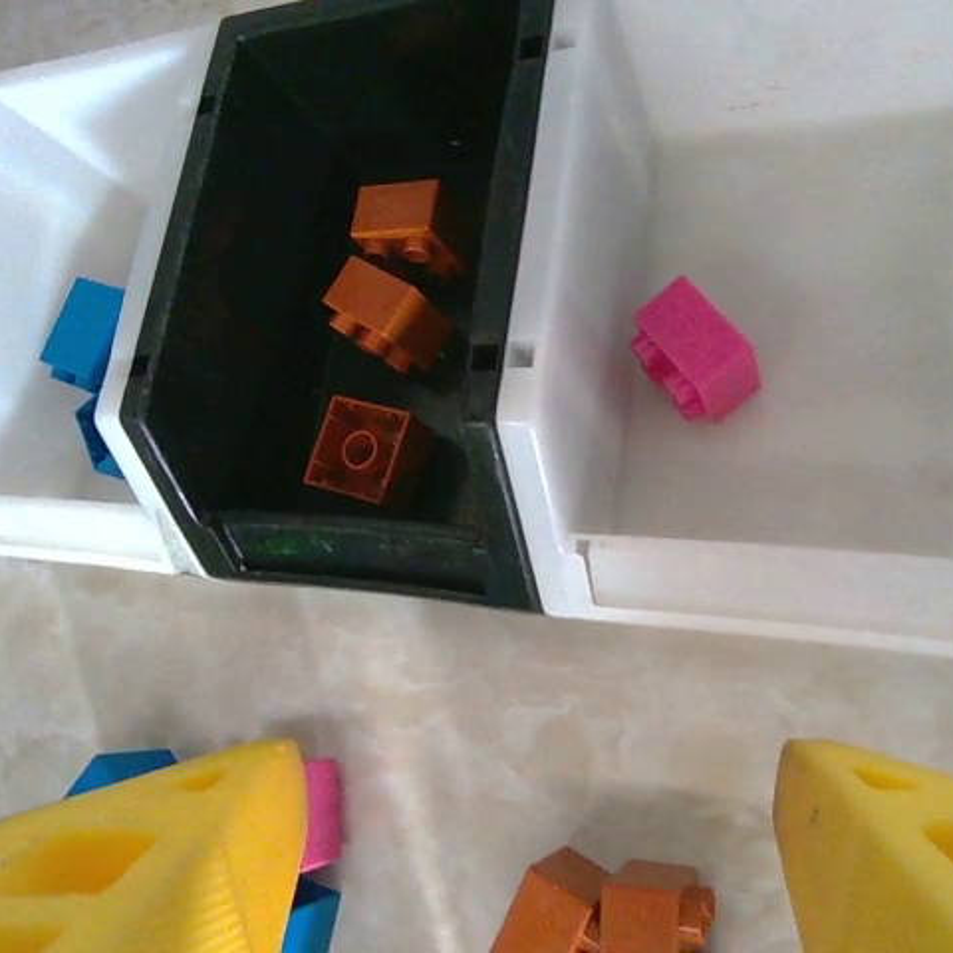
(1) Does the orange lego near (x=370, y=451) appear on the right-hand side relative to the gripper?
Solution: no
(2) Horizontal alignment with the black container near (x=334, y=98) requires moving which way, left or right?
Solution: left
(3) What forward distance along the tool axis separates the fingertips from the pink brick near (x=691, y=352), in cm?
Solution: 14.4
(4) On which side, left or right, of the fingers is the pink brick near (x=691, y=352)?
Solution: right
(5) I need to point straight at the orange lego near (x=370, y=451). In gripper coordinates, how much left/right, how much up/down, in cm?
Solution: 5.7 to the left, 3.4 down
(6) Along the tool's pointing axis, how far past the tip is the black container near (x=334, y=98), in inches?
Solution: 9.2
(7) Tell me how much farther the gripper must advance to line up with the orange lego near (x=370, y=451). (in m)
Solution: 0.177
